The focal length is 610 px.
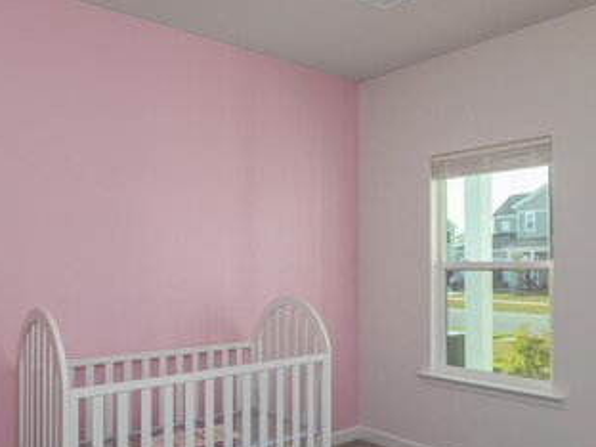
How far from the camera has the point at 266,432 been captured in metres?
2.54

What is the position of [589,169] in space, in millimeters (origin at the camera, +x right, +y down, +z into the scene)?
(1324, -246, 2648)

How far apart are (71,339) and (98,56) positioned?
125 cm

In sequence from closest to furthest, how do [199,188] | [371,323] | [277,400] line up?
[277,400]
[199,188]
[371,323]

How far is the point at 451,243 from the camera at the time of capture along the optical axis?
3373mm

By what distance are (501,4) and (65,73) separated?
75.8 inches

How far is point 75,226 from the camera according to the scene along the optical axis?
108 inches

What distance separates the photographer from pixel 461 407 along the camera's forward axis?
3135 millimetres

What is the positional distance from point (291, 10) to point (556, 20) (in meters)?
1.24

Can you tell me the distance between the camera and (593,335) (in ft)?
8.50

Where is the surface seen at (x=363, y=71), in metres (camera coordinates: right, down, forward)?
(0.41, -0.90, 3.66)

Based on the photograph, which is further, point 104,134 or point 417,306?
point 417,306

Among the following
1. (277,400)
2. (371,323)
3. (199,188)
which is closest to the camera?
(277,400)

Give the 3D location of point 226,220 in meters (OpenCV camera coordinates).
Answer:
(-0.36, -0.01, 3.24)

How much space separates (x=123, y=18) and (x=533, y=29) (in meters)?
1.93

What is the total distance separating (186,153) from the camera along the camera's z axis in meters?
3.10

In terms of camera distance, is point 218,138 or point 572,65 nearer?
point 572,65

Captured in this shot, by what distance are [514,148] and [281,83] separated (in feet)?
4.41

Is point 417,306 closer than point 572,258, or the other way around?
point 572,258

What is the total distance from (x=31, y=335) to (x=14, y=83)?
103 centimetres

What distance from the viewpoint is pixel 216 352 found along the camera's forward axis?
312cm

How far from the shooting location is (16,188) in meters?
2.62

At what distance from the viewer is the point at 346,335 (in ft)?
12.3
